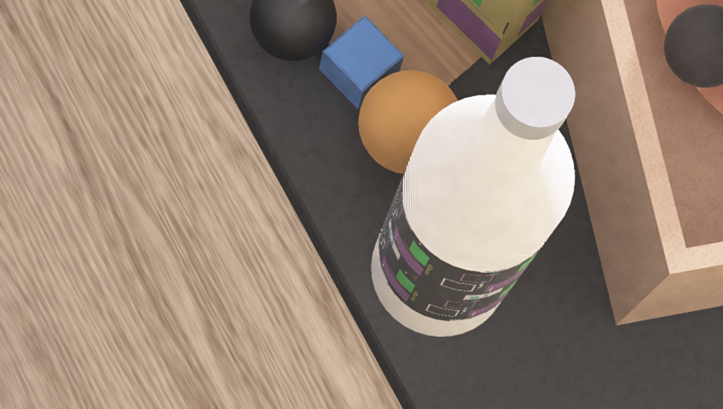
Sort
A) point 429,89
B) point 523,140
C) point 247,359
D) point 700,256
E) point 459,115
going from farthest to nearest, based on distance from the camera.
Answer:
point 247,359 → point 429,89 → point 700,256 → point 459,115 → point 523,140

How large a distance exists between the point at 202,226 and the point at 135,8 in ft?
0.820

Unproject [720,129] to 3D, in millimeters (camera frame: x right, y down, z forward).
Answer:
(204, -43, 1106)

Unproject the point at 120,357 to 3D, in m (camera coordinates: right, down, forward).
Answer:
(-0.244, 0.155, 1.970)

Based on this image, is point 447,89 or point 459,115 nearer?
point 459,115

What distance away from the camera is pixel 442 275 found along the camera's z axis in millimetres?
941

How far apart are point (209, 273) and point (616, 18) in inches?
41.89

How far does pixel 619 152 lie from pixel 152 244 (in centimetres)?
105.8

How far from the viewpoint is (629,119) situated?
979mm

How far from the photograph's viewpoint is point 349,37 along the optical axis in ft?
3.506

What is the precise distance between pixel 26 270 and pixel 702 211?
3.419 feet

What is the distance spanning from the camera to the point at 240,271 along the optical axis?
2006mm

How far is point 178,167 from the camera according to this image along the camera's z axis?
2029 millimetres

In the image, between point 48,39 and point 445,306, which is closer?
point 445,306

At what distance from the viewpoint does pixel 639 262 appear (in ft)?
3.303

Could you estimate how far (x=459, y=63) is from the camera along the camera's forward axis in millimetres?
1105

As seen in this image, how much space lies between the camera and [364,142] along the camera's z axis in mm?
1056
